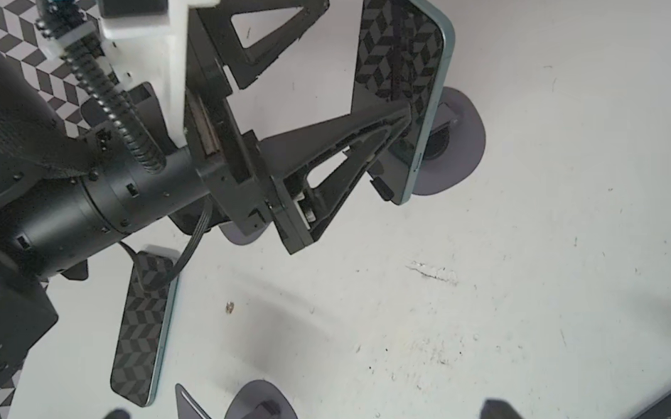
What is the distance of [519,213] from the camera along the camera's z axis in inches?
14.51

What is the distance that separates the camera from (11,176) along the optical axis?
19.3 cm

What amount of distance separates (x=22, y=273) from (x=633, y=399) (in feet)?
1.154

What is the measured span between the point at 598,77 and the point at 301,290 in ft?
0.901

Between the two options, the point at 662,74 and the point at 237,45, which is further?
the point at 662,74

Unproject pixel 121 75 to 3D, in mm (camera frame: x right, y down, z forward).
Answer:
(-95, -55, 195)

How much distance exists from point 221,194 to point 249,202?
1.4 cm

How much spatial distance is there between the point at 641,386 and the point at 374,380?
0.549ft

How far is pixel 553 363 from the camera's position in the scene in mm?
345

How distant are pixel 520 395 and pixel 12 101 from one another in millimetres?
343

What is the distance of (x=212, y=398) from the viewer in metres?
0.455

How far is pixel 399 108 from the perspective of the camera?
248 millimetres

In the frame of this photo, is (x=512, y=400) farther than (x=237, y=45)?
Yes

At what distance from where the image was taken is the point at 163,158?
210mm

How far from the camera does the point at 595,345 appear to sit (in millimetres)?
337

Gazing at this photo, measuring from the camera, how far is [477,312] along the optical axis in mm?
369

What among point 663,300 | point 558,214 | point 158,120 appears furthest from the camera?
point 558,214

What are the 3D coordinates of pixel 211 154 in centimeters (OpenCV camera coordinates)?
(-5.6, -2.3, 20.8)

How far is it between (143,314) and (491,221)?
36.0cm

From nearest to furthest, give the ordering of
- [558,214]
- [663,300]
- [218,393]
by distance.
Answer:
[663,300], [558,214], [218,393]

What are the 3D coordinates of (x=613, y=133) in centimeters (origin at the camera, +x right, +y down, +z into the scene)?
(18.5, -5.1, 35.3)

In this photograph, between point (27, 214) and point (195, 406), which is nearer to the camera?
point (27, 214)

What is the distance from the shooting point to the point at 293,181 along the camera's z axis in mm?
230
